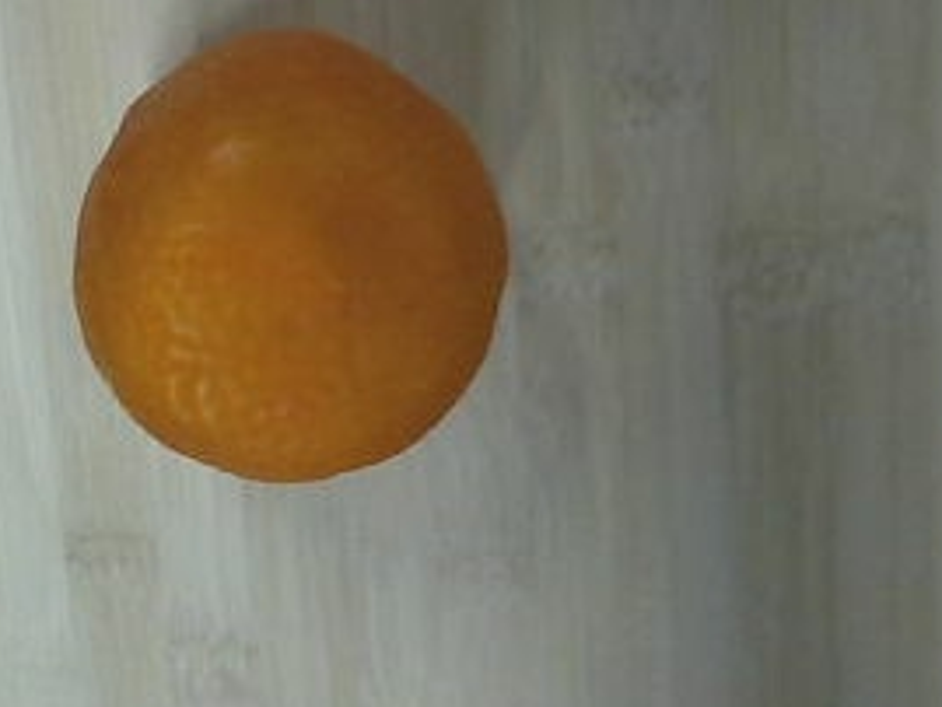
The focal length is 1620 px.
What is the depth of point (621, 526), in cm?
32.2
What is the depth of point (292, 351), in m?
0.245
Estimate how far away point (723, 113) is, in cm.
30.2
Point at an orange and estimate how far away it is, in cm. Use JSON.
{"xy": [288, 246], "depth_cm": 24.3}
